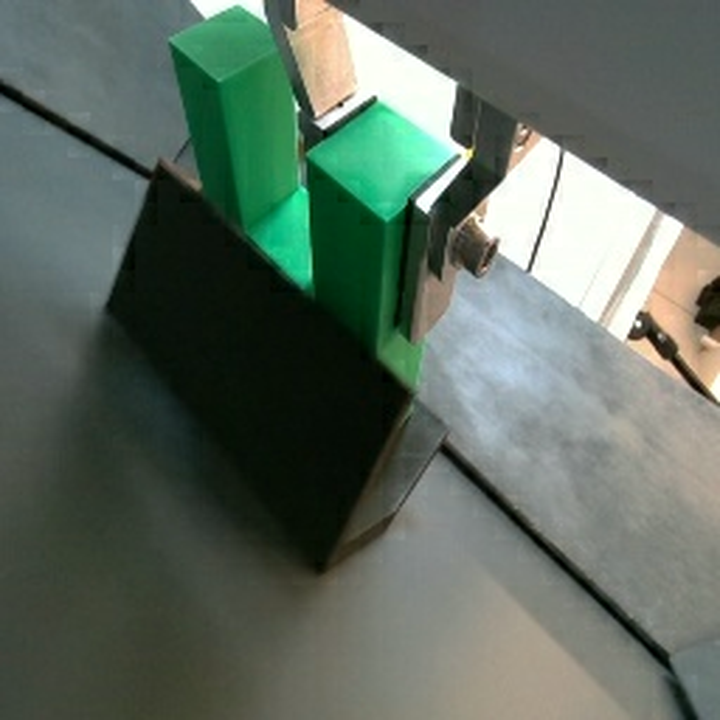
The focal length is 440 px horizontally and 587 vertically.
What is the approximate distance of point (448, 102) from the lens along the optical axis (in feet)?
1.907

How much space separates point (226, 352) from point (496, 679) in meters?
0.121

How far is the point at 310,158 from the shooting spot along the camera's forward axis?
0.114 m

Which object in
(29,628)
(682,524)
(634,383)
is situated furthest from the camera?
(634,383)

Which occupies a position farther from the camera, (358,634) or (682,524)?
(682,524)

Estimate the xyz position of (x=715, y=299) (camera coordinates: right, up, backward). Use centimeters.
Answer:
(370.9, 48.7, -443.9)

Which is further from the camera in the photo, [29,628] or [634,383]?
[634,383]

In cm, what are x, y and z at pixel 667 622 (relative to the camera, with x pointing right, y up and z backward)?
(21.2, -13.0, -29.2)

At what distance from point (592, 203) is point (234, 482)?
1.692 feet

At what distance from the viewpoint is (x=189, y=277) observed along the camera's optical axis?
0.156 metres

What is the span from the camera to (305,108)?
12.3 centimetres

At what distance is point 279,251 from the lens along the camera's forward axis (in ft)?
0.530

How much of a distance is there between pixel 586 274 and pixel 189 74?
0.470 metres

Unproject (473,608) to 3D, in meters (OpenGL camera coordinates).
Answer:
(0.048, -0.073, -0.173)

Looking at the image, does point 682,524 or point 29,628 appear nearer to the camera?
point 29,628

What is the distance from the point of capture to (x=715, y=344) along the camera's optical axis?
4.353 metres

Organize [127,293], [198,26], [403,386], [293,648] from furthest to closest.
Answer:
[127,293]
[198,26]
[403,386]
[293,648]

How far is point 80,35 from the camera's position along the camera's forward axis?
0.401m

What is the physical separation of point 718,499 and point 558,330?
6.19 inches

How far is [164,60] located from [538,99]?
54.4 cm

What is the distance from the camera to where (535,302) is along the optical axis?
1.428 ft

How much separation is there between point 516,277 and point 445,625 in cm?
35.7

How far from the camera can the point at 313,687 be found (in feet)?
0.313
